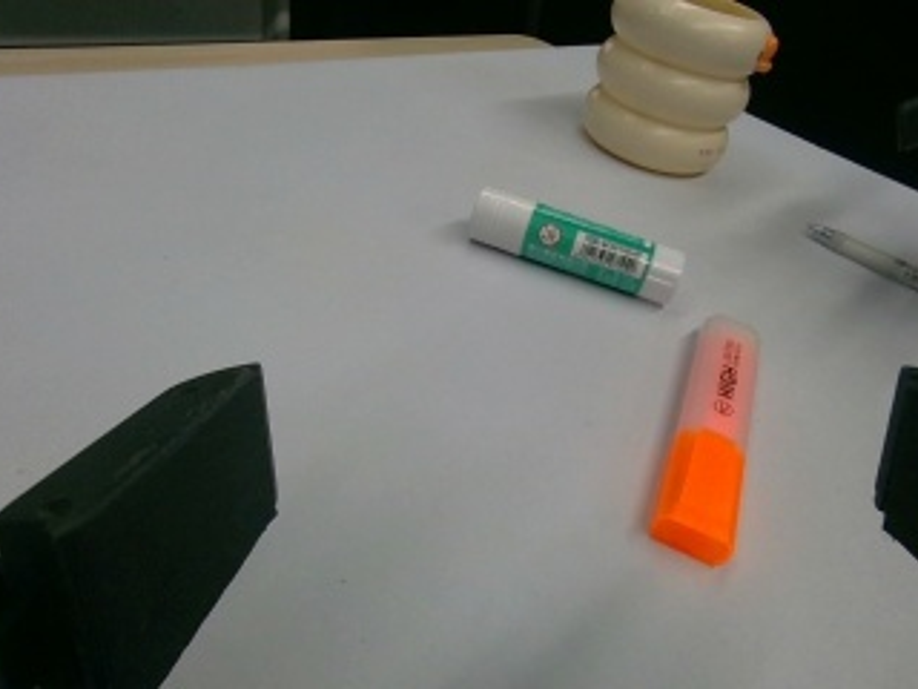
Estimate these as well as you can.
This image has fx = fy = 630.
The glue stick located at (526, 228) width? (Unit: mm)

24 millimetres

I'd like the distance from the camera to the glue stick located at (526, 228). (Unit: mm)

280 millimetres

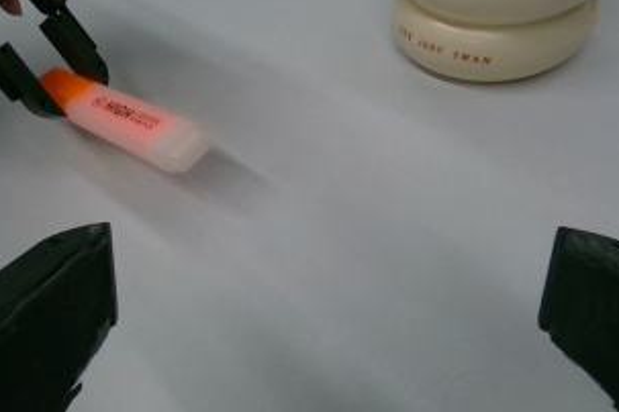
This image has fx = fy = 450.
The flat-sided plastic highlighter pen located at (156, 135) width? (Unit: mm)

23 millimetres

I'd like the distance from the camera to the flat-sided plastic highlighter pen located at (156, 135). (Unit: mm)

188 millimetres

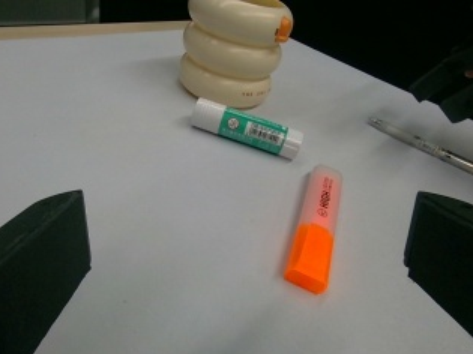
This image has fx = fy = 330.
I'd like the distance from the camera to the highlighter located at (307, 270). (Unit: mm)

185 millimetres

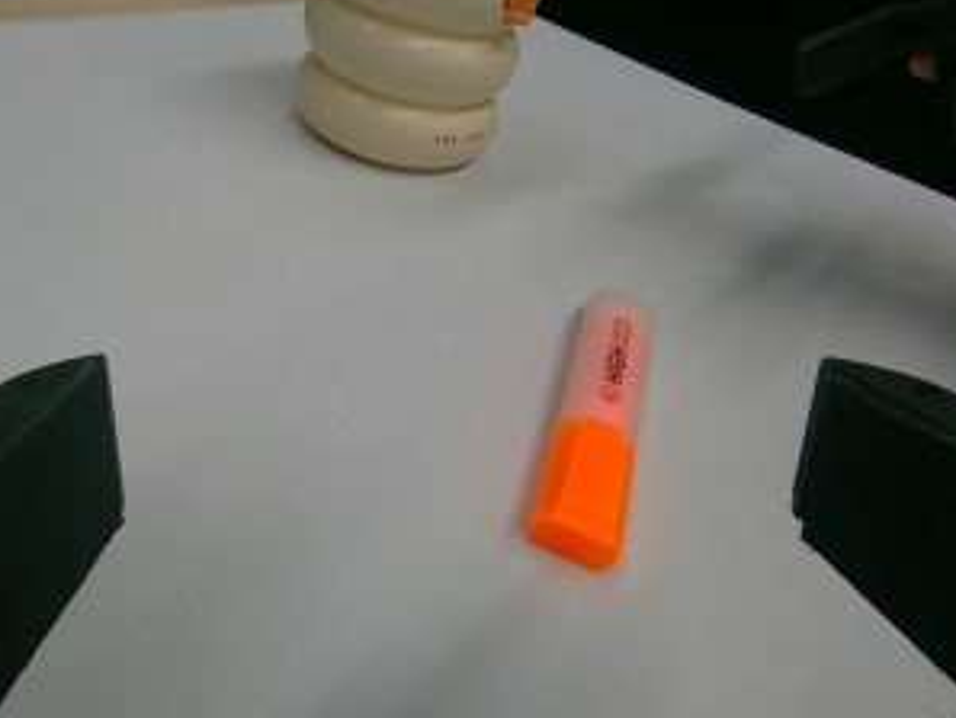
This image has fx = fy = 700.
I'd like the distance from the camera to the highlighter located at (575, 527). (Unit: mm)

180 millimetres

